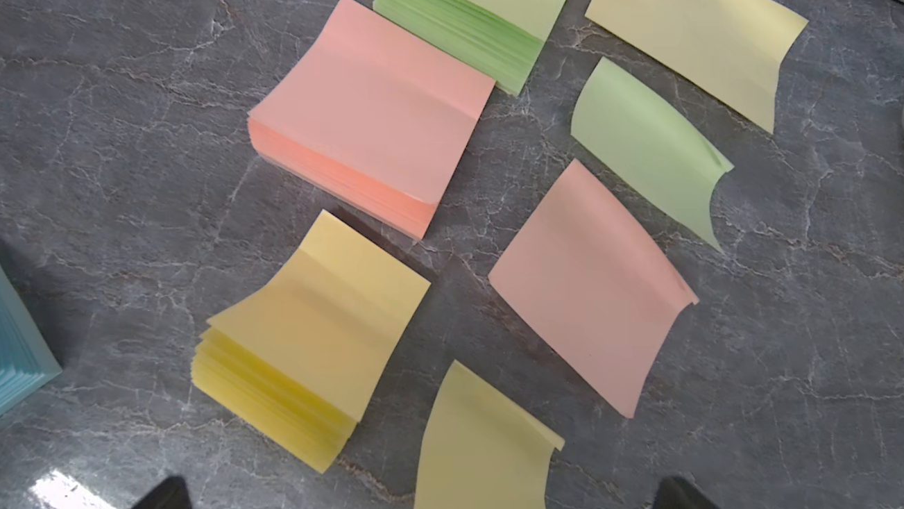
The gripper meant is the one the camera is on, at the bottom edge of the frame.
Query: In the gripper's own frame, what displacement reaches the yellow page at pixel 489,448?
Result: 0.026 metres right, then 0.064 metres down, then 0.069 metres forward.
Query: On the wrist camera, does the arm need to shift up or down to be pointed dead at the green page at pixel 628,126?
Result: Up.
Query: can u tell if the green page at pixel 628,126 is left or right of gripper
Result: Right.
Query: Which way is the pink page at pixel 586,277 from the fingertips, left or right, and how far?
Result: 0.069 metres right.
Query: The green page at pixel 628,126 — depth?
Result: 0.221 metres.
